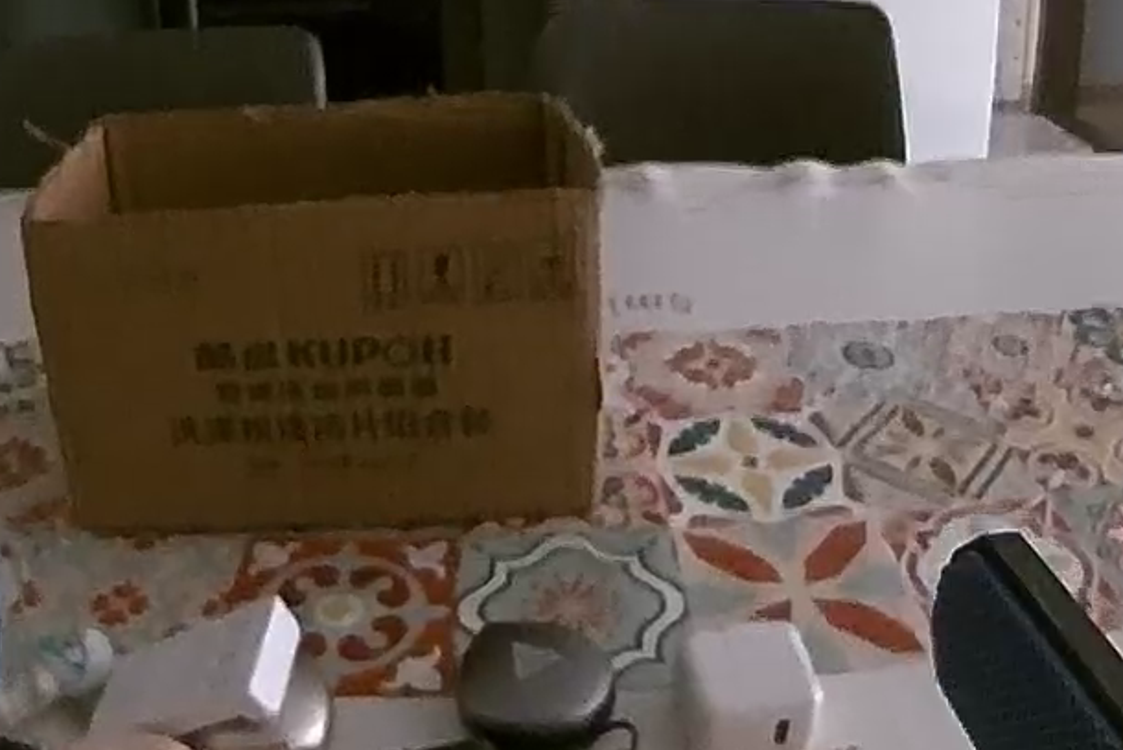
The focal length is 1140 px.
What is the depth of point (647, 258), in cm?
76.1
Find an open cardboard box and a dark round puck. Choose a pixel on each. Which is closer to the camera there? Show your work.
Open cardboard box: pixel (317, 317), depth ≈ 44.3 cm
Dark round puck: pixel (532, 680), depth ≈ 35.6 cm
Comparison: 35.6 < 44.3
Closer to the camera: dark round puck
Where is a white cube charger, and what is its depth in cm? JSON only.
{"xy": [744, 695], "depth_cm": 34.0}
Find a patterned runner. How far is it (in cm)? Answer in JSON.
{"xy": [1090, 446], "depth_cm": 50.0}
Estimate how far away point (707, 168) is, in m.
0.923
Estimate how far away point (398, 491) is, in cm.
47.4
